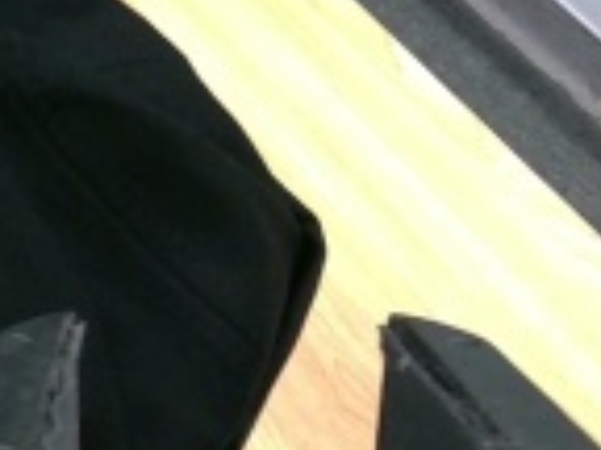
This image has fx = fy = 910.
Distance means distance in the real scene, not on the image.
The Euclidean distance from point (285,122) to point (448,314) measures 147 millimetres.
Relative to the camera, point (239,393) sits at a depth of 216 millimetres.
Of point (285,122) and point (239,352), nearest the camera position is point (239,352).
The 3D distance between point (235,131) and point (239,352) comes to 55 millimetres.
From where the picture was taken, point (356,318) is about 469 millimetres away.
Along the camera's viewing axis, point (235,131) is 227 millimetres out.
